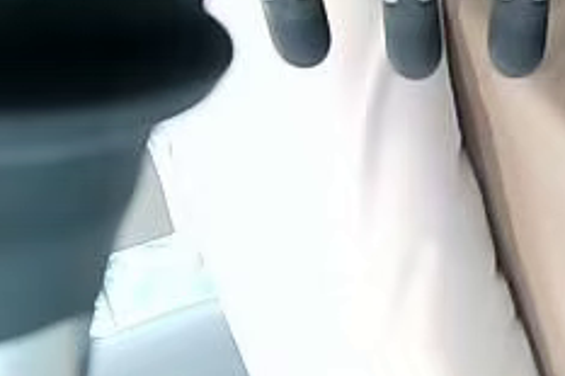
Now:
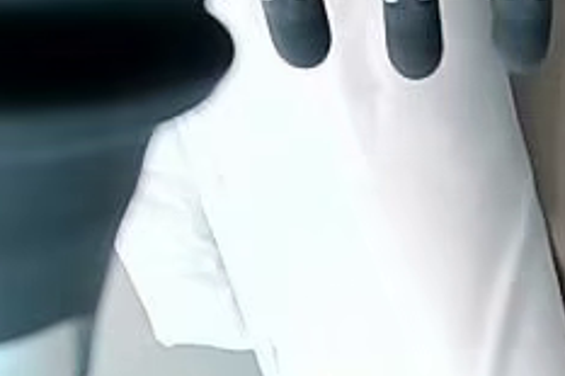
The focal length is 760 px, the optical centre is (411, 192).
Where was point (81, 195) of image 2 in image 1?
on the gripper
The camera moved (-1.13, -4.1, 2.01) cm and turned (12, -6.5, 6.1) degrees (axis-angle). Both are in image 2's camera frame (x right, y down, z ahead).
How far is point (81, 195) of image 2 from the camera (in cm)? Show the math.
Same point in image 1: it moves with the camera, so can't triangulate
Estimated depth ≈ 6.4 cm
